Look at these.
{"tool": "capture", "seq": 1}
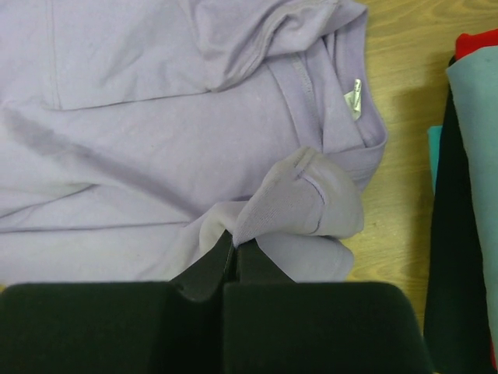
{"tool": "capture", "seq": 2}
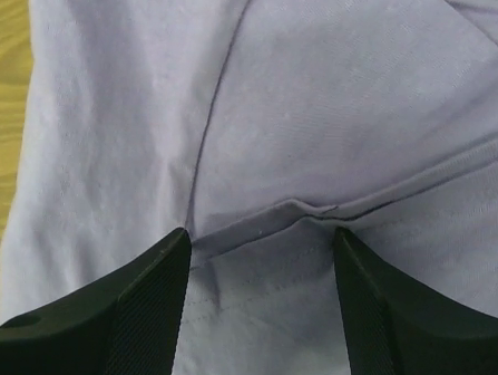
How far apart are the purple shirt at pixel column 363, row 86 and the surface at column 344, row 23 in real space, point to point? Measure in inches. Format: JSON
{"result_in": 0.8}
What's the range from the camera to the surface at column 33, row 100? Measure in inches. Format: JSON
{"result_in": 7.1}
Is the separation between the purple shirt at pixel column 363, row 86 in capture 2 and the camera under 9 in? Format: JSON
{"result": true}
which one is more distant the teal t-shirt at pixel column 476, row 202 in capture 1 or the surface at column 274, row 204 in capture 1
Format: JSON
{"result": "teal t-shirt at pixel column 476, row 202 in capture 1"}
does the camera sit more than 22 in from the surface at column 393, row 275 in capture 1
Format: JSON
{"result": false}
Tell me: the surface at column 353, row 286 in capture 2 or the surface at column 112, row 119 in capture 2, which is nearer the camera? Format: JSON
{"result": "surface at column 353, row 286 in capture 2"}
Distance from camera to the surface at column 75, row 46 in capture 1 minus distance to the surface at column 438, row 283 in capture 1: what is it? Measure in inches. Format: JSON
{"result_in": 2.8}
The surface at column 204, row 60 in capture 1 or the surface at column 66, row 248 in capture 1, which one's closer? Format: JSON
{"result": "surface at column 204, row 60 in capture 1"}
